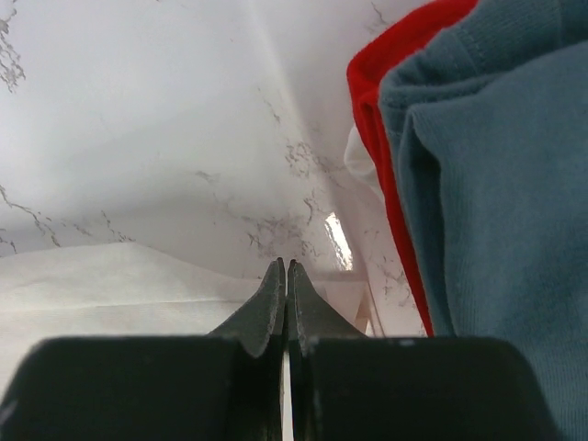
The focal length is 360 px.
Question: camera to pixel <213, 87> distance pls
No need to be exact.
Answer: It's roughly 19cm from the lens.

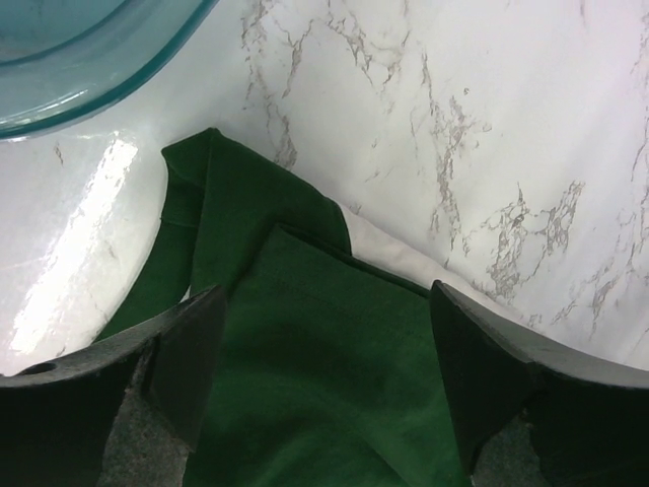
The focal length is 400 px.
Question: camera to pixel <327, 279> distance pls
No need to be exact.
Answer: It's roughly 20cm from the lens.

